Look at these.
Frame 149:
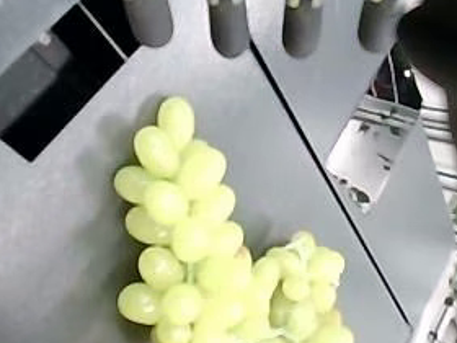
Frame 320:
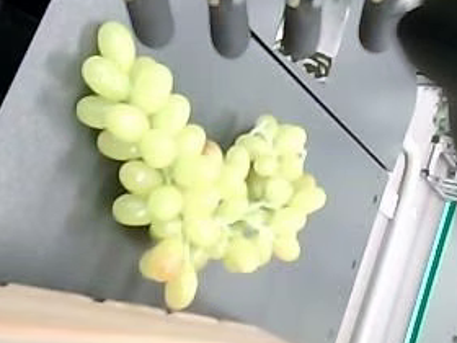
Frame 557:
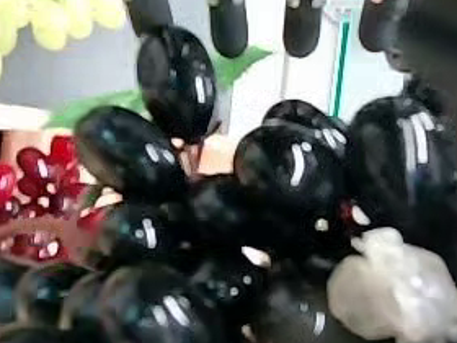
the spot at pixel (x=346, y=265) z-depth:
0.097 m
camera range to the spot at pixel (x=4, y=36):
0.331 m
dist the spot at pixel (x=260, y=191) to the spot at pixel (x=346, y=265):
0.024 m
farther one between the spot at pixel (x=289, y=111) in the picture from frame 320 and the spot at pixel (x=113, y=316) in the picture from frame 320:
The spot at pixel (x=289, y=111) in the picture from frame 320
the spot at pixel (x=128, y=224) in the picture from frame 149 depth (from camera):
0.269 m
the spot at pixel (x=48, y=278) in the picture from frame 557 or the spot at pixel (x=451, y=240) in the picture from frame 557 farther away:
The spot at pixel (x=48, y=278) in the picture from frame 557
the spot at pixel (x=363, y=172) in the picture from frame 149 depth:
0.433 m
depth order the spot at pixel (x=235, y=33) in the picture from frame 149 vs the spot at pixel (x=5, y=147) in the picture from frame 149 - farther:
The spot at pixel (x=5, y=147) in the picture from frame 149
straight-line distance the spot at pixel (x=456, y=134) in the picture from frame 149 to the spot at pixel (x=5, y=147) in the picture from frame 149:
0.206 m
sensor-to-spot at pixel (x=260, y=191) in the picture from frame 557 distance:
0.109 m
